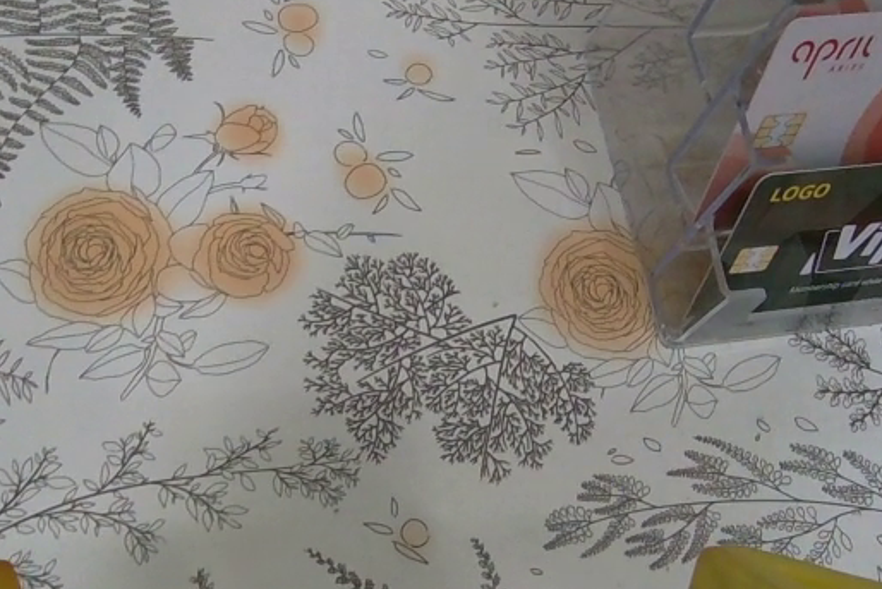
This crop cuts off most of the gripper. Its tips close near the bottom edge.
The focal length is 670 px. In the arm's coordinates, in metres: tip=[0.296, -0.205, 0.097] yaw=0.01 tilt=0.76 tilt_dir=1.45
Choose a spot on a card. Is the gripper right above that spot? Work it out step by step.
Card: pixel (807, 242)
Where the gripper would land: (316, 570)
Error right in the image ~ 0.126 m
Error up in the image ~ 0.080 m
Image right, in the arm's axes = (cos(yaw), sin(yaw)) = (cos(0.01), sin(0.01)) = (1.000, 0.010)
Image up, in the arm's axes = (-sin(yaw), cos(yaw)) = (-0.010, 1.000)
Move = error right * image right + error up * image up = 0.126 * (1.000, 0.010) + 0.080 * (-0.010, 1.000) = (0.125, 0.081) m
New position = tip + move = (0.296, -0.205) + (0.125, 0.081) = (0.421, -0.124) m
Length of the move = sqrt(0.125**2 + 0.081**2) = 0.149 m
Lined up (within 0.02 m)? 0.149 >= 0.02, so no
